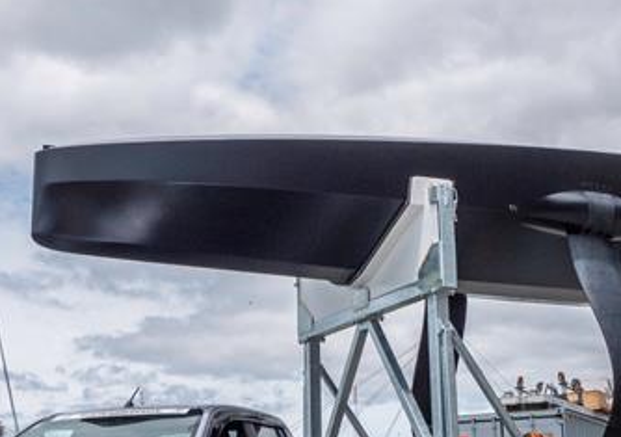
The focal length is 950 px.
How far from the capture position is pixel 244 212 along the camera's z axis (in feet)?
30.6

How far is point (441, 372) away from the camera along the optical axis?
8.88 m

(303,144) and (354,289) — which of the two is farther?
(354,289)

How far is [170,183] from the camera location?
898 cm

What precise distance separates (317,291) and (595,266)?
337 cm

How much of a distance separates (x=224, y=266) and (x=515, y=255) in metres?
3.30

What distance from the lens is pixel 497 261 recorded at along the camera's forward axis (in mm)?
10905

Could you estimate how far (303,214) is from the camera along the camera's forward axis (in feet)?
30.9

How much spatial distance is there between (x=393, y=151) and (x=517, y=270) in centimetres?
277

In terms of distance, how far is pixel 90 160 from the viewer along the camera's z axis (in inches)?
357

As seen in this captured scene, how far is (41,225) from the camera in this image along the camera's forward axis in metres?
9.41

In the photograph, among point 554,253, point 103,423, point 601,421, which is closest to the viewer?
point 103,423

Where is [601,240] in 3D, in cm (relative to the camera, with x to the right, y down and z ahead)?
(314, 23, 1008)

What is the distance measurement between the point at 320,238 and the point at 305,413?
8.79 ft

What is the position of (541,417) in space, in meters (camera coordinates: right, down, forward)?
(4.20, 3.60, 16.81)

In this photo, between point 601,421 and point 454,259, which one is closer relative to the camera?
point 454,259

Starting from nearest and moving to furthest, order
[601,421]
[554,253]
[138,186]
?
[138,186] → [554,253] → [601,421]

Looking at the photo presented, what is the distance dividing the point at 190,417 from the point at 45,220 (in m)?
3.32

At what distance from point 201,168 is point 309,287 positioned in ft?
9.96

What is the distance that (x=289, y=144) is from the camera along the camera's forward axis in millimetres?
9076

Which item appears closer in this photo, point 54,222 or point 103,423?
point 103,423

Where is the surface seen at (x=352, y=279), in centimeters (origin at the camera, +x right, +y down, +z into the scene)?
(48, 70, 1080)

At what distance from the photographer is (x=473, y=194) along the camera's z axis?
9.63 m
